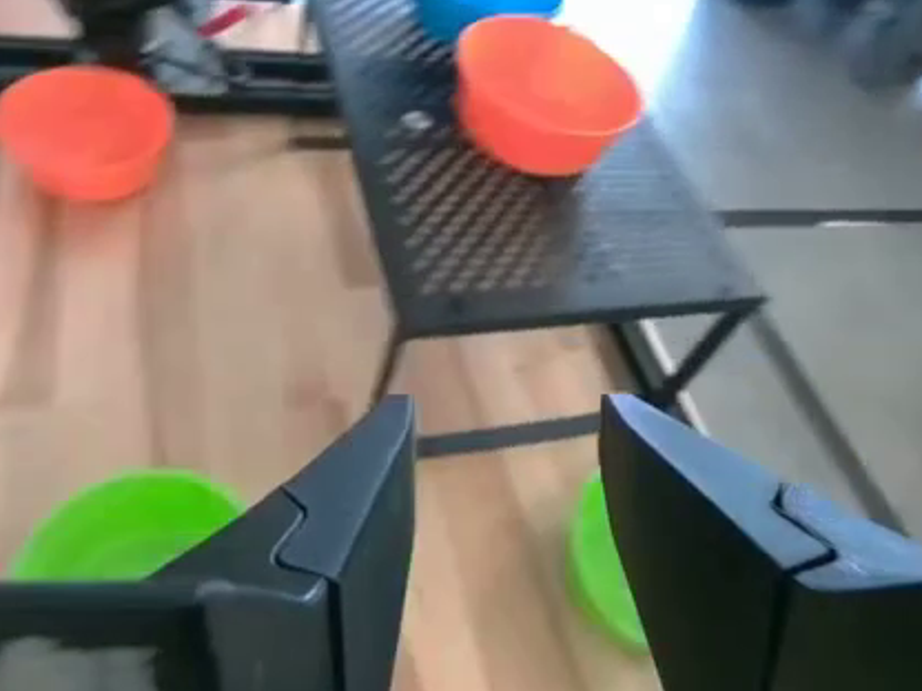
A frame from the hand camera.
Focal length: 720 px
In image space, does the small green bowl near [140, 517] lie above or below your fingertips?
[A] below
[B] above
[A] below
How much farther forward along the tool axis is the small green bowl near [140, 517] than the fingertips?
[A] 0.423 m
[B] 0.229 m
[B] 0.229 m
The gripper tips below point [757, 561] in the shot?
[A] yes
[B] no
[B] no
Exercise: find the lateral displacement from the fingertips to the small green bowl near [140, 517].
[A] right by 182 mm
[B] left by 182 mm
[B] left by 182 mm
